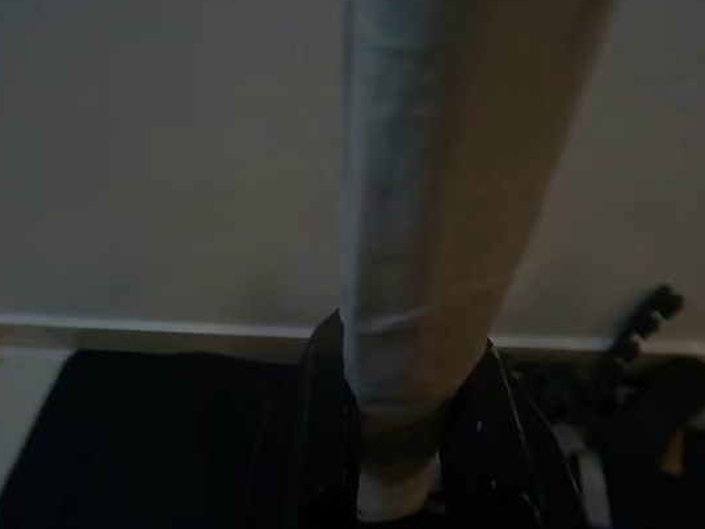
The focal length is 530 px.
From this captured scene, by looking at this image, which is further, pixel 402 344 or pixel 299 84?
pixel 299 84

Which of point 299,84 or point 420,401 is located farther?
point 299,84

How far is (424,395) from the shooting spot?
0.071m

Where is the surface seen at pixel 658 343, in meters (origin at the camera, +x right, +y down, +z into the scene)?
(0.363, 0.094, 0.616)

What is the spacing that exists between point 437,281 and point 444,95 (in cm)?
2.1

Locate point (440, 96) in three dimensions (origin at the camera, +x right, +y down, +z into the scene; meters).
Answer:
(0.010, -0.019, 0.059)

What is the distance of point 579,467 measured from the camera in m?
0.594

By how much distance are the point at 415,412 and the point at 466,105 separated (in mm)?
41

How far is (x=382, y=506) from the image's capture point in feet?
0.313

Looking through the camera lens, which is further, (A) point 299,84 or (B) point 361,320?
(A) point 299,84

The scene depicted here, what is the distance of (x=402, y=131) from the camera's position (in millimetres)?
63

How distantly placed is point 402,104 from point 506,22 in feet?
0.045

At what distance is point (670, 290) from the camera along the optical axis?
539 millimetres

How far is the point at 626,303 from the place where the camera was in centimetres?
56.9

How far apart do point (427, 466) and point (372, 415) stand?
0.075 feet

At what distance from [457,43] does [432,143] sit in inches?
0.45

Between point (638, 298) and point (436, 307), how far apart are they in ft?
1.915

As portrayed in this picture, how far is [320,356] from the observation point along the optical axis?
2.88 inches

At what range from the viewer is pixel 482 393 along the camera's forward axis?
0.227ft

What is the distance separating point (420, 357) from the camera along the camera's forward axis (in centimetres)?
6.5

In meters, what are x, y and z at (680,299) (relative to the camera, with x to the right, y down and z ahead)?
(0.343, 0.037, 0.542)
